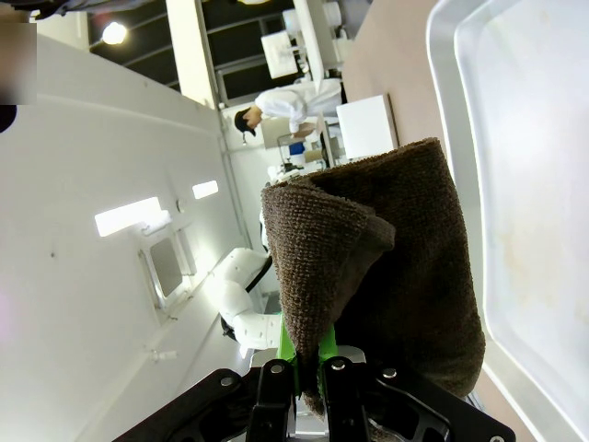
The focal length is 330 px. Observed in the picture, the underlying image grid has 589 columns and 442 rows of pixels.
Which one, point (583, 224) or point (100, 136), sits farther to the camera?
point (100, 136)

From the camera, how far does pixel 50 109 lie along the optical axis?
180.5 cm

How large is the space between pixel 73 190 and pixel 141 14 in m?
5.423

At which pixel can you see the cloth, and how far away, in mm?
[386, 276], 137 mm

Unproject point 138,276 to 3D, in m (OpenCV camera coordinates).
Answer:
(-1.337, 0.419, 2.644)

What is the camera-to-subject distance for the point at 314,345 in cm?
11.9

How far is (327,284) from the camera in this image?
119 mm

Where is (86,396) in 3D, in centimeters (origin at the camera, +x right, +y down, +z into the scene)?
(-128.7, 104.5, 161.0)

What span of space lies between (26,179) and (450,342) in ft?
7.290

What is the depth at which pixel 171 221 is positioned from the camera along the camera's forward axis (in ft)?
11.508

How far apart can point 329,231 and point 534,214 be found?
20.7 cm

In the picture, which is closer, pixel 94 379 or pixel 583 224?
pixel 583 224

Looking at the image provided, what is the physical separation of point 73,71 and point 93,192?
103.8 centimetres

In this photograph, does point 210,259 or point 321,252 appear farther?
point 210,259

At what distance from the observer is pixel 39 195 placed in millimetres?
1653

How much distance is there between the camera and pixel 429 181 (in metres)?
0.130

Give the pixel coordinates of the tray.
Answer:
(524, 184)

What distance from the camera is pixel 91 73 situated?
2356 mm

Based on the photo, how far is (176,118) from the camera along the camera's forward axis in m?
4.279
